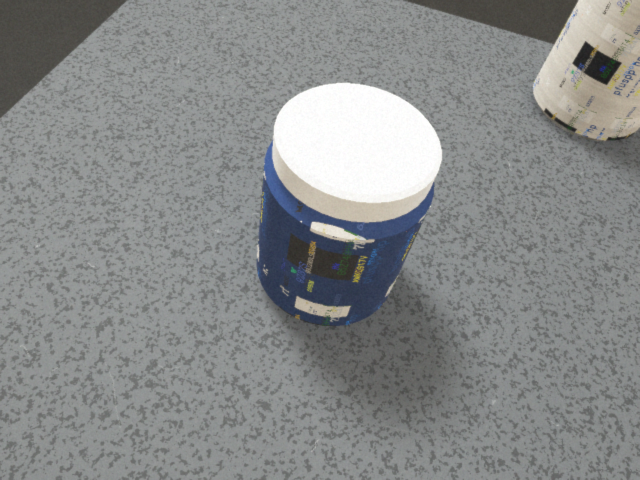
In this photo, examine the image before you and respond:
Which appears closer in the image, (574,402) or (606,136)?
(574,402)

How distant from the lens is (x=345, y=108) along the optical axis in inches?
8.39

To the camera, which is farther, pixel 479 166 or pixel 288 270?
pixel 479 166

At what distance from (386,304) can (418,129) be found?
9.8 cm

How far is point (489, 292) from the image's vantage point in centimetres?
28.6

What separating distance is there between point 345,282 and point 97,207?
0.14 m

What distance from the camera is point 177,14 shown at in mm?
399

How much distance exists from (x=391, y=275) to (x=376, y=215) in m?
0.05

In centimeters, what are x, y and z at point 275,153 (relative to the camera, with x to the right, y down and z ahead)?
(-1.7, -3.2, 20.1)

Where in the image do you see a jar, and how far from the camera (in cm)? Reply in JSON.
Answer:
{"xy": [342, 200], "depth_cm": 18.8}

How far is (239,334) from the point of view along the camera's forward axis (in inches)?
9.90

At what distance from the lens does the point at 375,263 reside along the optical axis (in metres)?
0.22

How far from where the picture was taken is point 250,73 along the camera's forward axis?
369 millimetres

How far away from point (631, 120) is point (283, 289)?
0.888 ft

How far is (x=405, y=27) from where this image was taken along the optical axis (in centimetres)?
43.2

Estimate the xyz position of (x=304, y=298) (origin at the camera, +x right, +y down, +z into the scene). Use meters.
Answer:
(-0.007, 0.026, 0.238)

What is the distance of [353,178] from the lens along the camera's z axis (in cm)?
19.1
